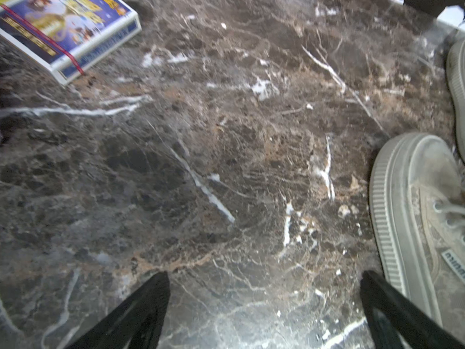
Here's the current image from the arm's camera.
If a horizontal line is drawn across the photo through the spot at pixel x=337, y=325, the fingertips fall above it.
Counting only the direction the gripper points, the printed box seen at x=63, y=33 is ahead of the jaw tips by 4.9 in.
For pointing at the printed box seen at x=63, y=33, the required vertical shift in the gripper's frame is up.
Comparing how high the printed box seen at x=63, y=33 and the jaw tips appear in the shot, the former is higher.
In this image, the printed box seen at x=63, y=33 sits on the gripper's left.
